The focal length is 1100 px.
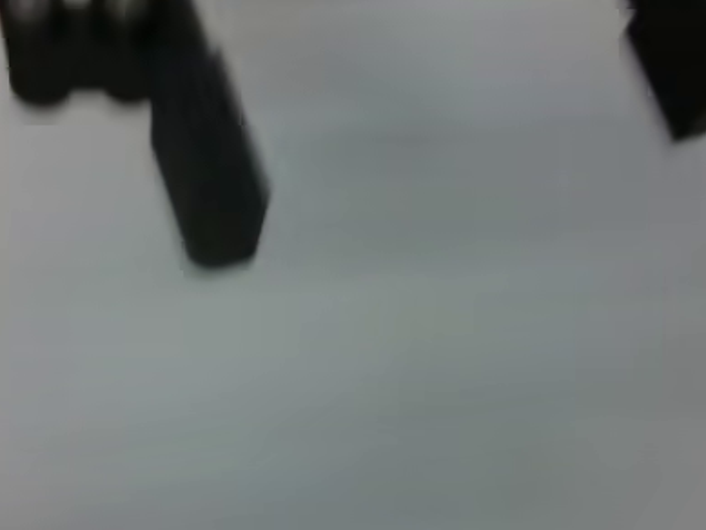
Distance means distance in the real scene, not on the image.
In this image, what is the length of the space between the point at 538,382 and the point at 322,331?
0.05m

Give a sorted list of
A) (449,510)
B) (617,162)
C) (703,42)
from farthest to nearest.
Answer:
(617,162) > (449,510) > (703,42)

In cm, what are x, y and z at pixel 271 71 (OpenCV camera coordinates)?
(-2.1, -5.1, 29.2)

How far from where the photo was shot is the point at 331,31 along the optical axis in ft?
0.97

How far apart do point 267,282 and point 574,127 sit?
0.09m

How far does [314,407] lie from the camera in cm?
24.8

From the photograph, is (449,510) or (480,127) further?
(480,127)

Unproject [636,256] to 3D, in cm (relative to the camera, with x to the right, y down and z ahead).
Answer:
(6.6, -0.2, 25.8)

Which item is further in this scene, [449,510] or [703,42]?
[449,510]

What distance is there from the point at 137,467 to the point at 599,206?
0.409 ft

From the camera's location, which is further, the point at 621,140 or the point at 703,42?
the point at 621,140

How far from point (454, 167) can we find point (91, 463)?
4.41 inches

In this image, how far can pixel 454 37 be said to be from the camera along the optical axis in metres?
0.29

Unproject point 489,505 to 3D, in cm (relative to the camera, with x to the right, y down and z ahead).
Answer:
(2.9, 5.2, 23.3)

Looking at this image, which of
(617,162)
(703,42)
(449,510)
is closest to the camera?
(703,42)

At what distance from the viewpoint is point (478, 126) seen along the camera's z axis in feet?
0.92

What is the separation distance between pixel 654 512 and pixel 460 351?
0.181ft

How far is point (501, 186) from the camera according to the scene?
270 millimetres

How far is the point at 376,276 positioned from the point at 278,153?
4.4 centimetres

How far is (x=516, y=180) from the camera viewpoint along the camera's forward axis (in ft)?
0.89

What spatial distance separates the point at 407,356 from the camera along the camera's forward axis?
0.25 meters

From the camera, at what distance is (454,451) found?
0.787ft

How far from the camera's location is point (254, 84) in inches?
11.46
